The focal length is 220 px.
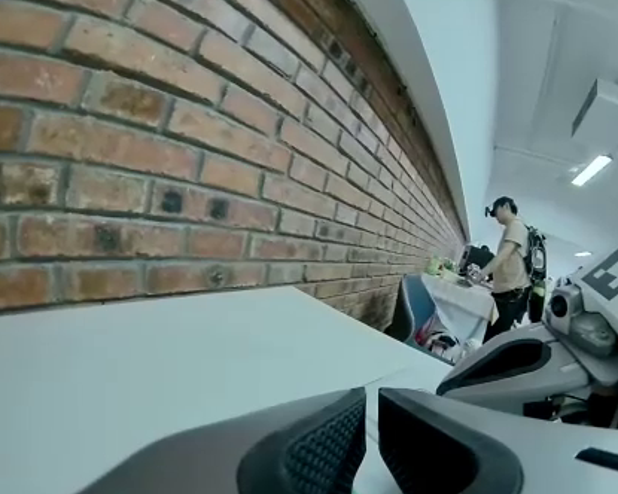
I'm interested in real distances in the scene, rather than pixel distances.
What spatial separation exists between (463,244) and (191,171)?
4294mm

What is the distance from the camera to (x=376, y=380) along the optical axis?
0.873ft

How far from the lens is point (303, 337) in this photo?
1.141 feet

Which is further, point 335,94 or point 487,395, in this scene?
point 335,94

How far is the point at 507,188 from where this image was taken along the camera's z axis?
3.313 meters

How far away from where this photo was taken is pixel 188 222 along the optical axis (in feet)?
1.194

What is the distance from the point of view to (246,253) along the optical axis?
0.461 m

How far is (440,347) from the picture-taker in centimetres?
132.2

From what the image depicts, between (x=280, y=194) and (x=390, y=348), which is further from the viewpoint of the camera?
(x=280, y=194)

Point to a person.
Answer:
(505, 264)

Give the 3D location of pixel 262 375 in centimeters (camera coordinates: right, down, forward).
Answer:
(-6.0, 14.7, 24.2)

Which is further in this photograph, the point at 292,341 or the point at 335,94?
the point at 335,94

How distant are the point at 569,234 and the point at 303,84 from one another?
509.2 cm

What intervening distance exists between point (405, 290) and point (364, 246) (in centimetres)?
26.9

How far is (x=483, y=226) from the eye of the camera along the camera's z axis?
3.666 m

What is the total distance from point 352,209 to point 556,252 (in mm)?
5159

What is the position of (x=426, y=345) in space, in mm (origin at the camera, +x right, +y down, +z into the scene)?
(836, 718, 1375)

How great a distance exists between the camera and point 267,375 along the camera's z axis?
0.243 m
